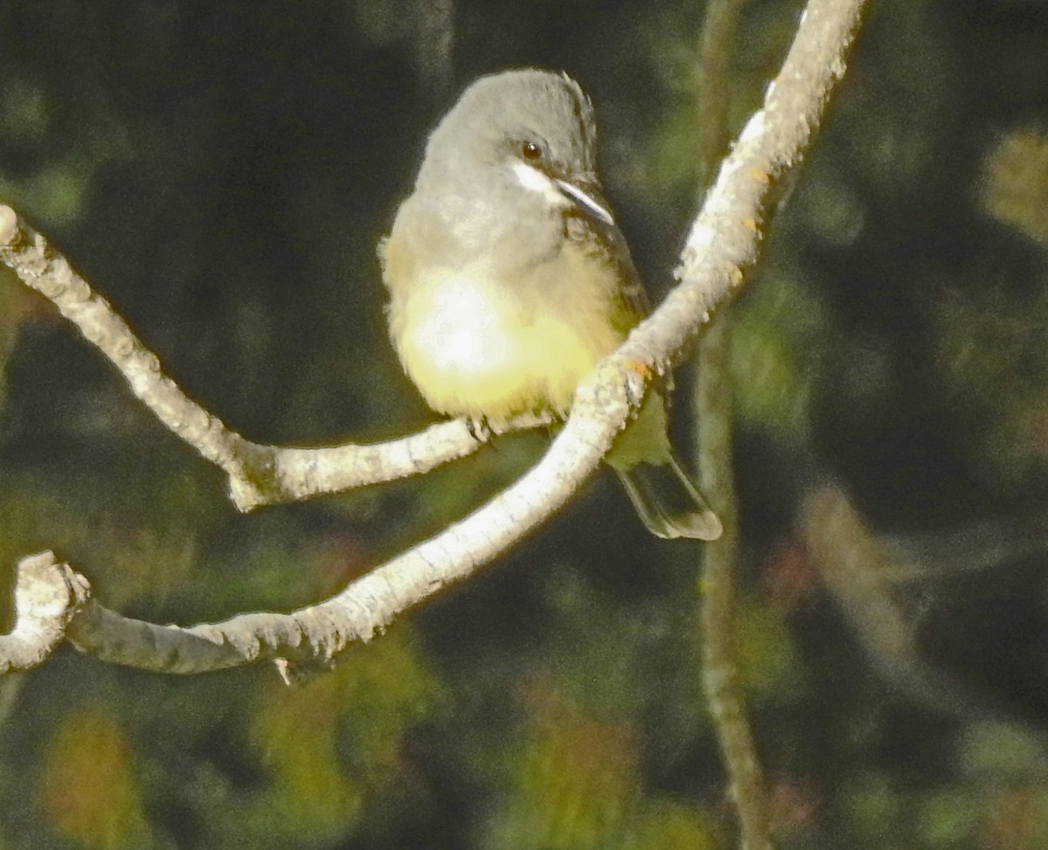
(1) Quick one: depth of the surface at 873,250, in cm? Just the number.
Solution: 76.2
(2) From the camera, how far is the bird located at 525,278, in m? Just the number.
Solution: 0.636
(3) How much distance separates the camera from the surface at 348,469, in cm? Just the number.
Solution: 63.0
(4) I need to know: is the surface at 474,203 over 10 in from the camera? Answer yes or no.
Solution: Yes.
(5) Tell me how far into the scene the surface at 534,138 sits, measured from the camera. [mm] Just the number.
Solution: 637
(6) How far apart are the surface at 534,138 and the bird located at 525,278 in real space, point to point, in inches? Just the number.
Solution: 1.8
